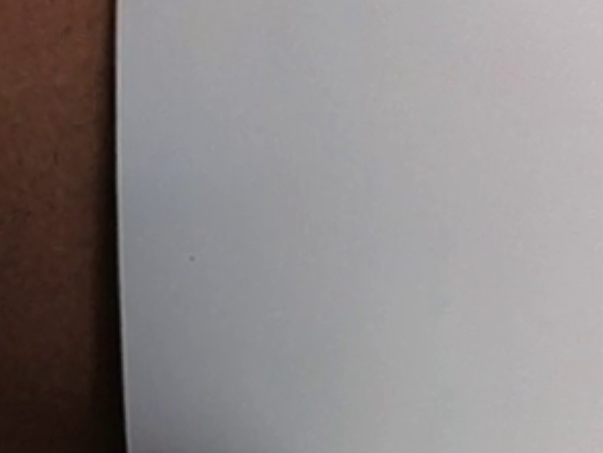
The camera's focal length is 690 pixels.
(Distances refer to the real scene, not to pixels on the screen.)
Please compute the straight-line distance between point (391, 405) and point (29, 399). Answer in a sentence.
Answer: It comes to 2.5 inches.
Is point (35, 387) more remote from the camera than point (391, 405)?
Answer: no
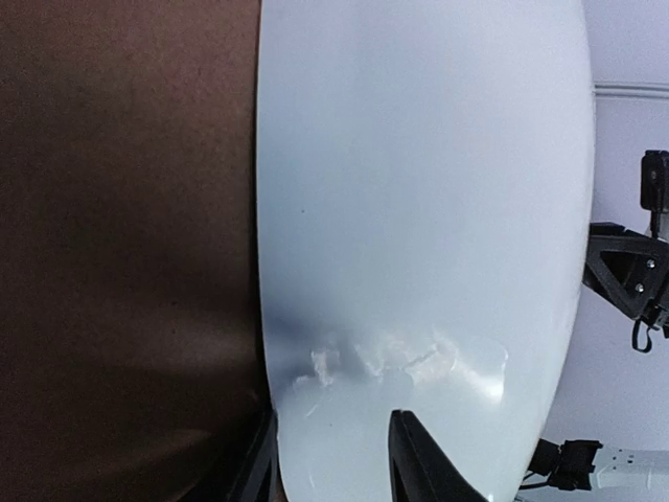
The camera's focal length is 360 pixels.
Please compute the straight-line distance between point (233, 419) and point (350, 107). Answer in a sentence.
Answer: It comes to 3.8 inches.
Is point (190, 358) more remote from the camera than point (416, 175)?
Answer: no
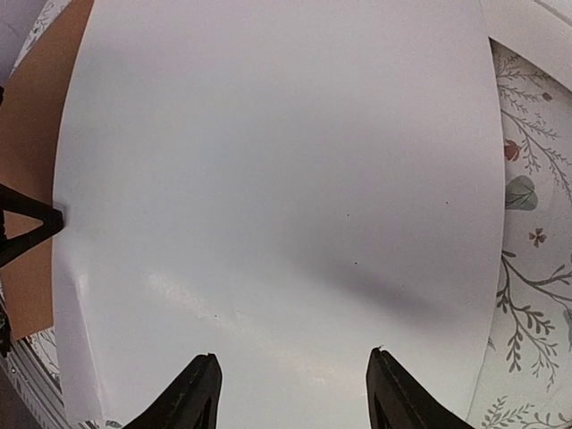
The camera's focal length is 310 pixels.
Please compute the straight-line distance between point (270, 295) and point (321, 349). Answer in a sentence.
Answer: It comes to 1.7 inches.
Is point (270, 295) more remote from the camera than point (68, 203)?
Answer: no
